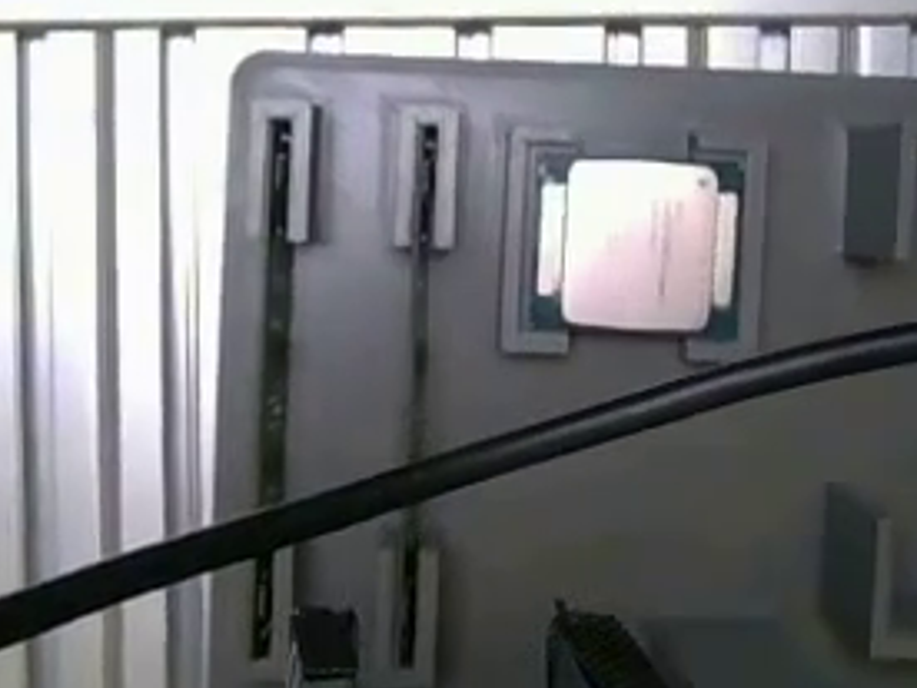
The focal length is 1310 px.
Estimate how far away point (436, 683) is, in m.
0.344
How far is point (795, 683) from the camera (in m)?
0.342
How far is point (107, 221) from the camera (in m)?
0.358
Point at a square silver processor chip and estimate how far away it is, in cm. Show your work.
Pixel: (642, 217)
Opposite edges: (637, 331), (645, 162)
Size in the image = √((645 - 637)² + (331 - 162)²) = 169 px
Real size ≈ 4.2 cm
Depth = focal length · real size / size in the image = 1310 · 4.2 / 169 = 32.6 cm
